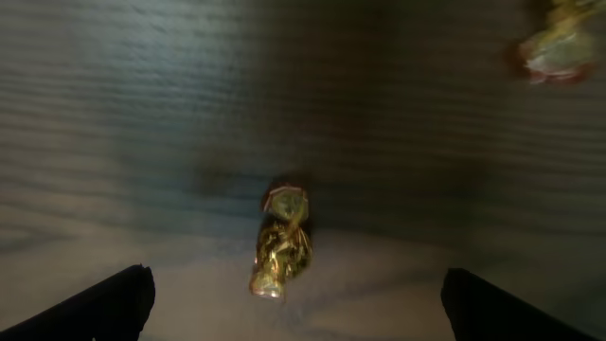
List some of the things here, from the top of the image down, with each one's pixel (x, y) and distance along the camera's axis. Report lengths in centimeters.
gold wrapped candy: [562, 52], 10.4 cm
gold wrapped candy: [284, 248], 11.8 cm

